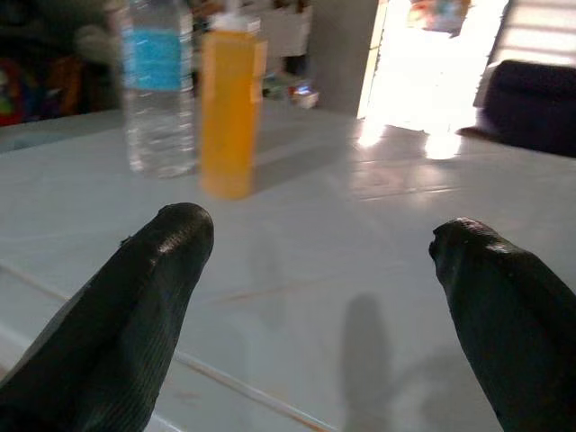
Okay, the surface at (282, 318) versus the surface at (318, 401): which one's closer to the camera?
Measured from the camera, the closer of the surface at (282, 318) and the surface at (318, 401) is the surface at (318, 401).

need distance the surface at (318, 401) to the surface at (183, 408)
Measured point to point, the surface at (318, 401) and the surface at (183, 408) are 6.1 cm apart.

Looking at this photo, what's the depth of the surface at (113, 290)?
The camera sees the surface at (113, 290) at a depth of 6.2 cm.

Tell me the distance from the camera to the surface at (159, 261).
The distance between the lens and the surface at (159, 261) is 7.2 cm.

Which has more distance from the camera: the surface at (183, 408) or the surface at (153, 311)?
Between the surface at (153, 311) and the surface at (183, 408), the greater distance from the camera belongs to the surface at (183, 408).

